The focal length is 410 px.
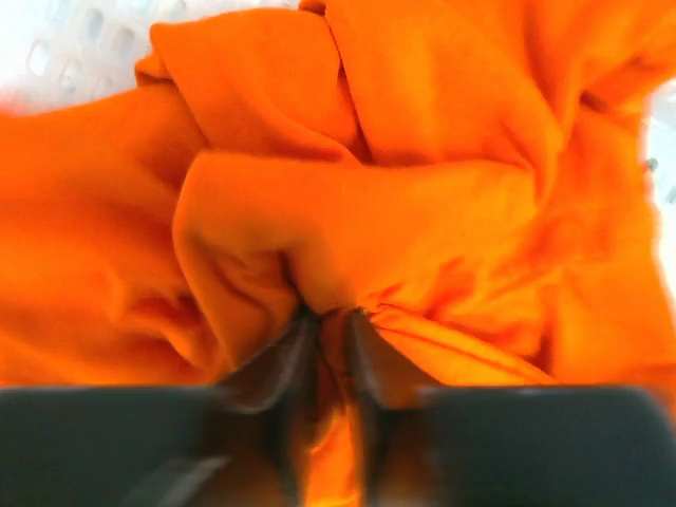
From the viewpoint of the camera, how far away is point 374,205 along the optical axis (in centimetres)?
11.3

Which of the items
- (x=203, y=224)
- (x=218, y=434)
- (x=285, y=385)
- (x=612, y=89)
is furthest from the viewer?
(x=612, y=89)

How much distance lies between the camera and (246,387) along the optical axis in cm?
7.6

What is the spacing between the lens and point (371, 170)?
0.115m

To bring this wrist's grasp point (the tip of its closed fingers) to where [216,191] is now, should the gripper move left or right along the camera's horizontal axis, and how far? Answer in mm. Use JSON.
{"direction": "left", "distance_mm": 30}

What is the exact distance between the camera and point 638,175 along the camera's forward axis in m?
0.141

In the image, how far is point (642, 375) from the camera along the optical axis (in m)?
0.160

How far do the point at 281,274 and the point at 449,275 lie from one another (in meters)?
0.056

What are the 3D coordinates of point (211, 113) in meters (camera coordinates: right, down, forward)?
(-0.035, -0.039, 0.115)

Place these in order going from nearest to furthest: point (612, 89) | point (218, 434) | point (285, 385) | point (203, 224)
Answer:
point (218, 434), point (285, 385), point (203, 224), point (612, 89)

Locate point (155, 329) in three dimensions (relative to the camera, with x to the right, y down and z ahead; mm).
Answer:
(-55, 23, 126)

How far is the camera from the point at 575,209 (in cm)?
14.5

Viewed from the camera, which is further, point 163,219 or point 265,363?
point 163,219

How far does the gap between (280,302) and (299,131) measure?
50 mm

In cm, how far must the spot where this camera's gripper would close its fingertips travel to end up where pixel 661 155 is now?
14.7

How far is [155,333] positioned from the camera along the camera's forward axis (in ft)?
0.420

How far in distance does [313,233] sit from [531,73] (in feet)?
0.286

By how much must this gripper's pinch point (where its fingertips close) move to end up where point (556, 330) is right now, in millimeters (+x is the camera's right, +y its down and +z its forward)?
(86, 8, 8)

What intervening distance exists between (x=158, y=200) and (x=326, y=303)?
58mm

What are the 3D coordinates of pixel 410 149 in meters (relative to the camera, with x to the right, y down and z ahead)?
(0.023, -0.032, 0.126)

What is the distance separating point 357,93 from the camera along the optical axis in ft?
0.399

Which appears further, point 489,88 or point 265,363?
point 489,88

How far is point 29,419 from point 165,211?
9.6 cm

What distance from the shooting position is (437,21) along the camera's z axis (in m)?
0.117

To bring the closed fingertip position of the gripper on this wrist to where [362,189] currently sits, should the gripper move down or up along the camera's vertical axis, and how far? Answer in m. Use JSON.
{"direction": "up", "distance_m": 0.038}

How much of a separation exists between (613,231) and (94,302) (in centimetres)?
17.4
